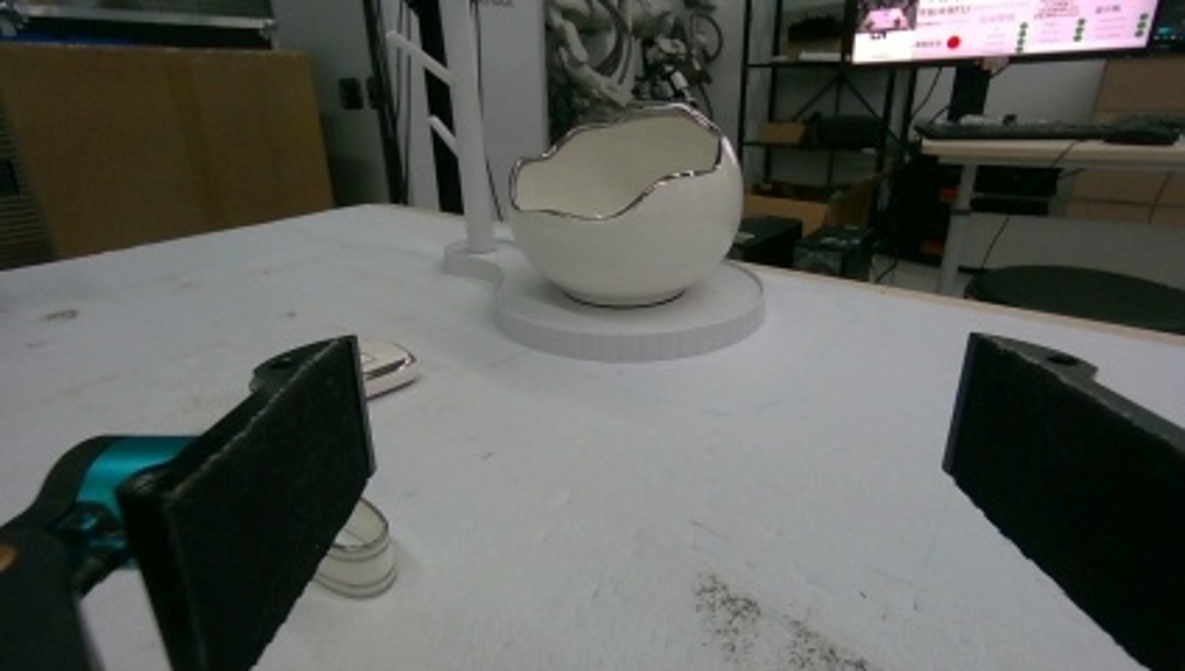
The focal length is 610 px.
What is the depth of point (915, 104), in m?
2.847
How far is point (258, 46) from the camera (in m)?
2.116
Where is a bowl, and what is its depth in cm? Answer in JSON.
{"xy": [635, 174], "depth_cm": 39.1}
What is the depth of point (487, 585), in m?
0.174
